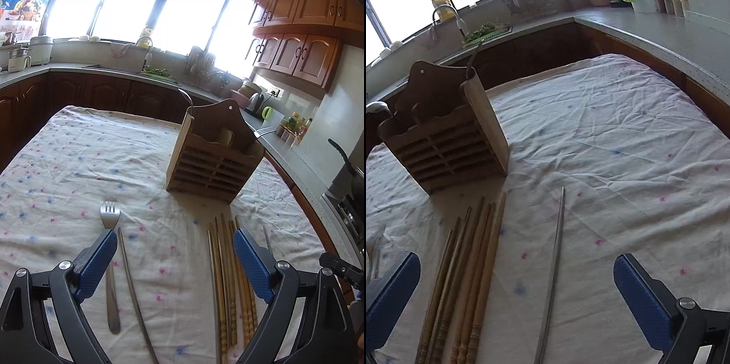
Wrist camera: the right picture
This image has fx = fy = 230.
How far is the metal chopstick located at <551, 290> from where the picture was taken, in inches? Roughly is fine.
About 8 inches
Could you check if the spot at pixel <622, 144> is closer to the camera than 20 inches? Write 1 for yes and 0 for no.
1
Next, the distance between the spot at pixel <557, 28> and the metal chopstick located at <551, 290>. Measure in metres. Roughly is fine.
About 1.24 metres
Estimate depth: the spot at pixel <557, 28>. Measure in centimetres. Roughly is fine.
About 104 centimetres
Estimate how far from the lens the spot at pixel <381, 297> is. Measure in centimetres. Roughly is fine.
About 6 centimetres
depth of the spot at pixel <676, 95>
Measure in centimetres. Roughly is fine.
About 34 centimetres
